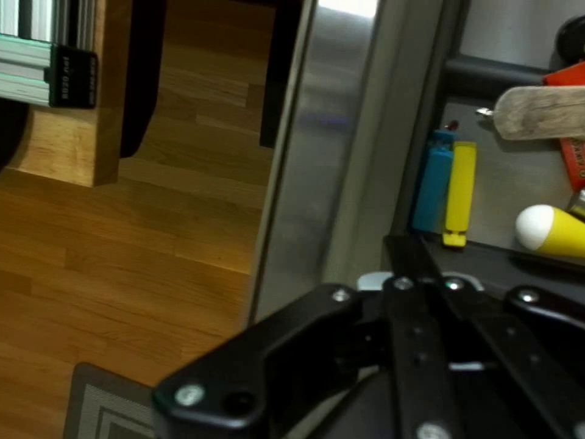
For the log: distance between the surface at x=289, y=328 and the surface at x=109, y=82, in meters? around 0.305m
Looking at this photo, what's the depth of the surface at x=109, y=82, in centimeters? around 34.7cm
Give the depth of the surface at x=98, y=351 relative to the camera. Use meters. around 1.291m
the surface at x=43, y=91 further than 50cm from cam no
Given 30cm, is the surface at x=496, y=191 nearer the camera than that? yes
